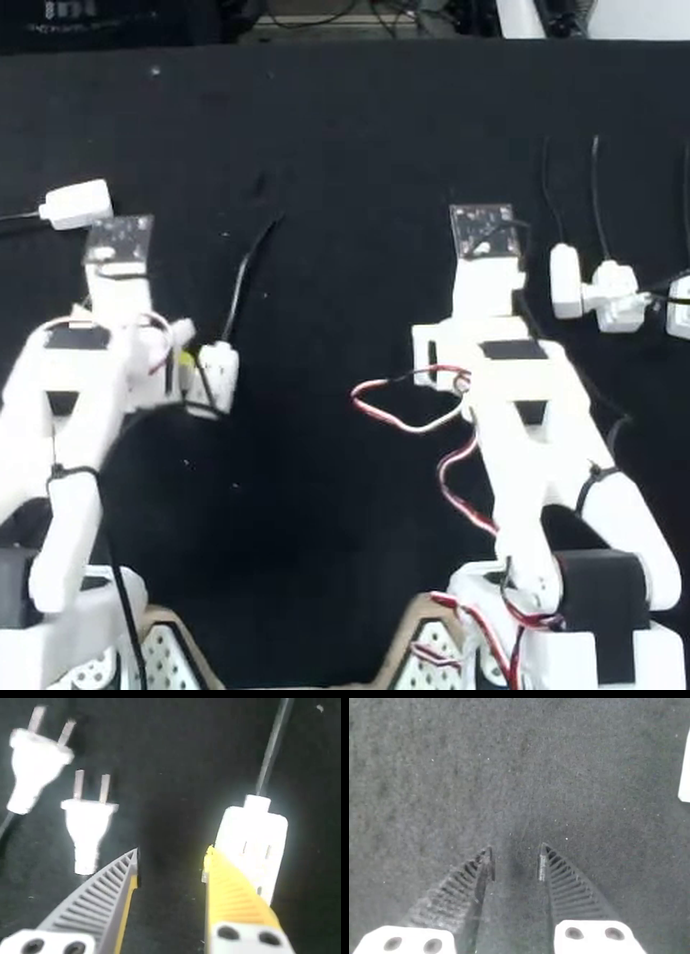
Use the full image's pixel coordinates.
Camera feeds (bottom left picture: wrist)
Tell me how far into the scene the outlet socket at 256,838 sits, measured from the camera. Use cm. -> Approximately 12.1 cm.
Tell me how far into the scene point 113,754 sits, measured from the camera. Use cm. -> Approximately 12.7 cm.
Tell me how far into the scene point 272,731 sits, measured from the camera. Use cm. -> Approximately 12.8 cm.
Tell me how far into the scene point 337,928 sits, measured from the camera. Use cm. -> Approximately 14.4 cm.
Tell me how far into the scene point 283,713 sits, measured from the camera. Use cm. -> Approximately 12.7 cm.
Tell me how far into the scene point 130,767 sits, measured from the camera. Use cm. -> Approximately 12.9 cm.
